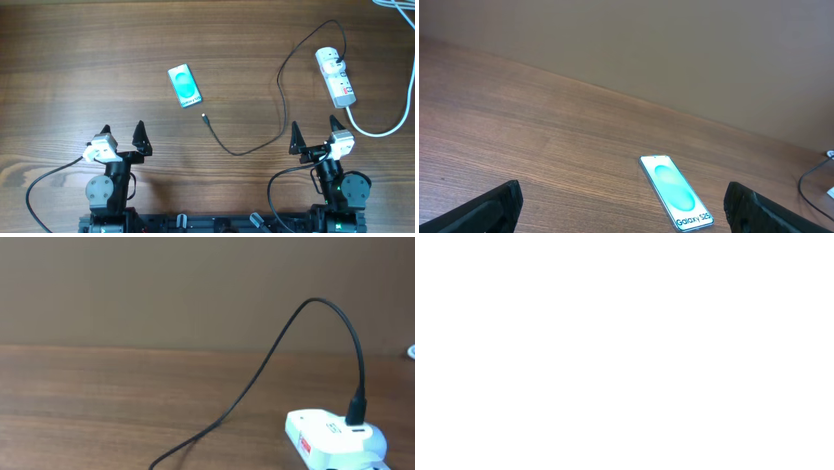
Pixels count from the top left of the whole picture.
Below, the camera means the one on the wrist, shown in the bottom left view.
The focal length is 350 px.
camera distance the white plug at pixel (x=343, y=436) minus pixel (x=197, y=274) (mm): -249
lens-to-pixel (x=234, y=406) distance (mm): 465
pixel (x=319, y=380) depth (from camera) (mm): 541
